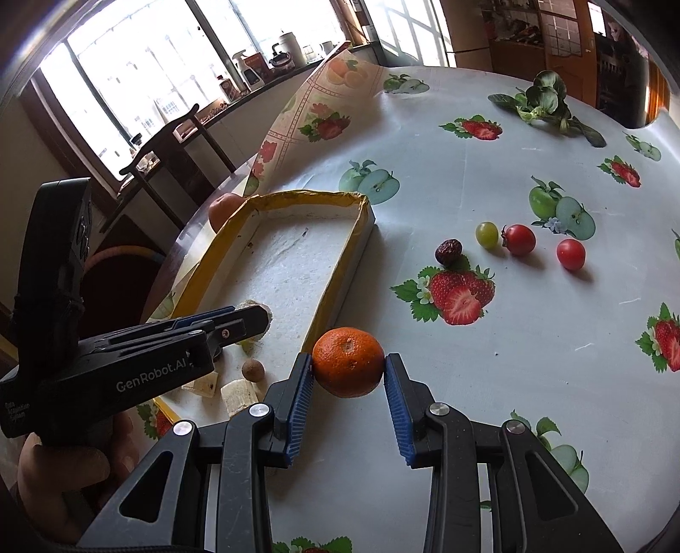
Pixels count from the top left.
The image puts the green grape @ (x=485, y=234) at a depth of 22 cm.
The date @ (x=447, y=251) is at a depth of 23 cm.
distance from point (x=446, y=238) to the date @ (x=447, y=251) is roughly 4 cm
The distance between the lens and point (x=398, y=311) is 23 cm.
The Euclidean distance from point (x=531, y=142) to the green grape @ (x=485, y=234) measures 21 cm.
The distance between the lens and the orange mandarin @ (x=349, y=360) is 11 cm.
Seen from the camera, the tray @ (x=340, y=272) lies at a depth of 23 cm.
